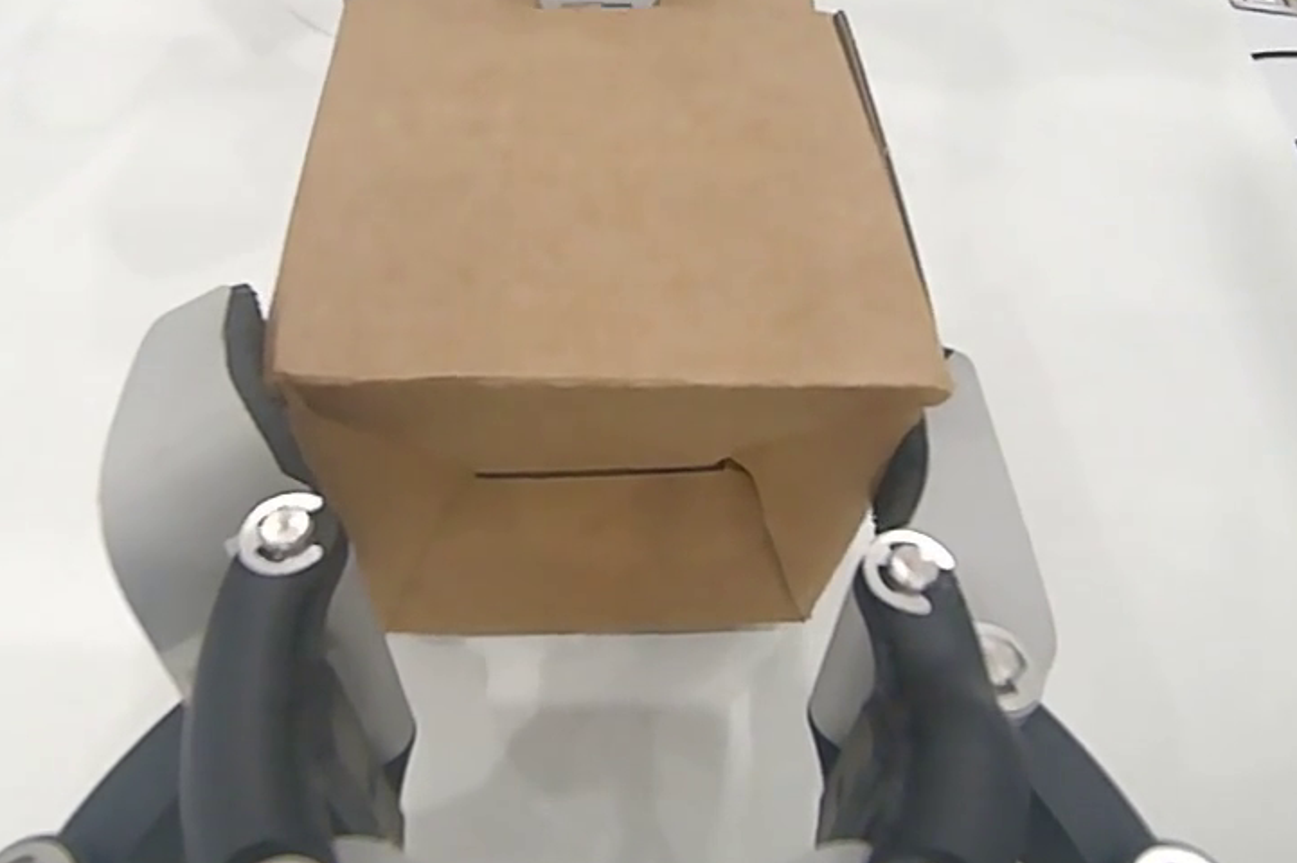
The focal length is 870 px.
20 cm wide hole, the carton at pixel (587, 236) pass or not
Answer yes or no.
Yes
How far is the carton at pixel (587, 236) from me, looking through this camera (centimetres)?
11.5
